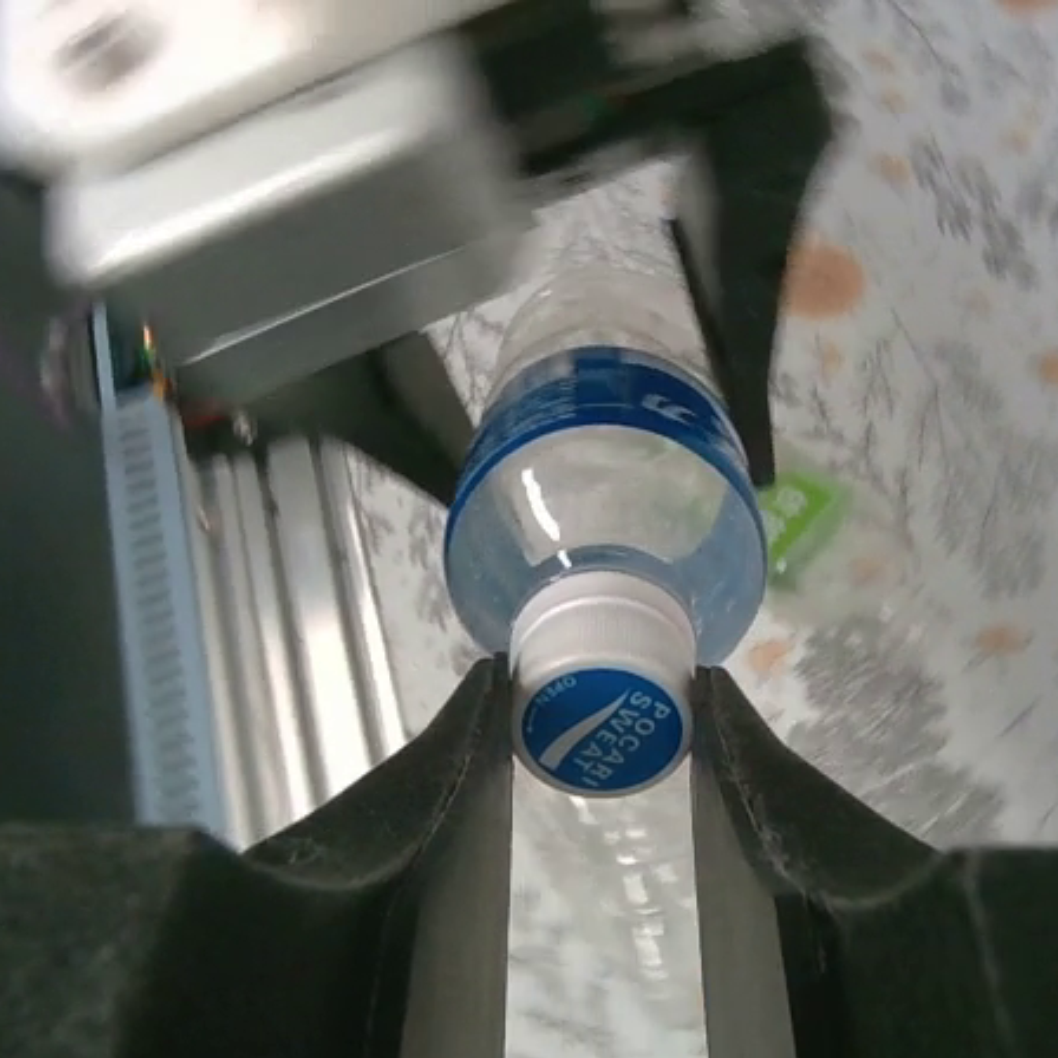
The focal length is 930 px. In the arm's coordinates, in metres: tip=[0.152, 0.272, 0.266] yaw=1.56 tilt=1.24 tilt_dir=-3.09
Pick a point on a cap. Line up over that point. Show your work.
Cap: pixel (603, 638)
Going straight down, the gripper lands at: (610, 682)
Error right in the image ≈ 0.001 m
Error up in the image ≈ 0.004 m
Image right, in the arm's axes = (cos(yaw), sin(yaw)) = (cos(1.56), sin(1.56)) = (0.011, 1.000)
Image up, in the arm's axes = (-sin(yaw), cos(yaw)) = (-1.000, 0.011)
Move = error right * image right + error up * image up = 0.001 * (0.011, 1.000) + 0.004 * (-1.000, 0.011) = (-0.004, 0.001) m
Target = tip + move = (0.152, 0.272) + (-0.004, 0.001) = (0.148, 0.273) m
Distance to move = sqrt((-0.004)^2 + 0.001^2) = 0.004 m
Lined up before moving (within 0.02 m)? 0.004 < 0.02, so yes
